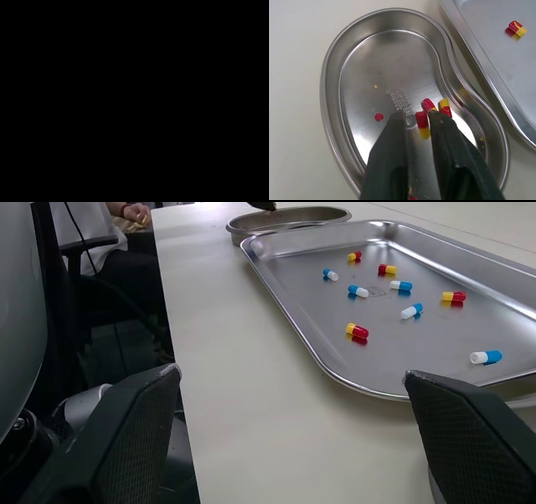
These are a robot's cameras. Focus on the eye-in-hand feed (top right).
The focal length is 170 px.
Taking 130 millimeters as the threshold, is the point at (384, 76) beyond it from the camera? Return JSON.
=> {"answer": true}
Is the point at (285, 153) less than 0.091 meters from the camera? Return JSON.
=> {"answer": false}
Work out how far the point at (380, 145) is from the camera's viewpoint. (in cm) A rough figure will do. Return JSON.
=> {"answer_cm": 7}
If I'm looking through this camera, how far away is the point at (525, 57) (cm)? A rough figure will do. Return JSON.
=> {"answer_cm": 16}
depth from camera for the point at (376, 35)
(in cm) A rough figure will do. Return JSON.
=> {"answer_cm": 17}
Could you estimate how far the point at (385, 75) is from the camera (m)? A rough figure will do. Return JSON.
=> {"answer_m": 0.16}
